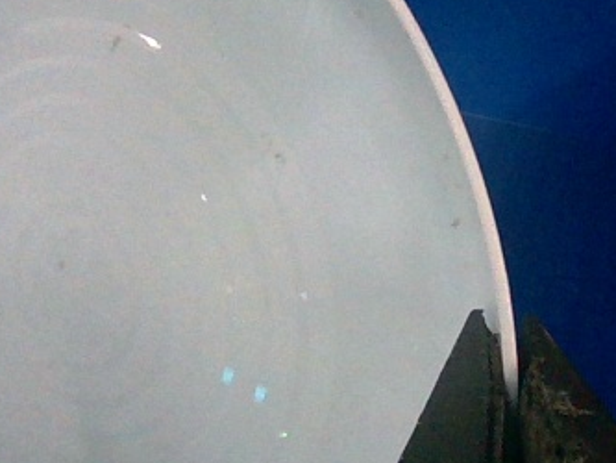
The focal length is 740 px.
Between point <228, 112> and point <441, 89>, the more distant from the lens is point <228, 112>.
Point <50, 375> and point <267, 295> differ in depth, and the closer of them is point <267, 295>.
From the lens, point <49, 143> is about 14.0 centimetres away.
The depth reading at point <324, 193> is 11.4 centimetres.
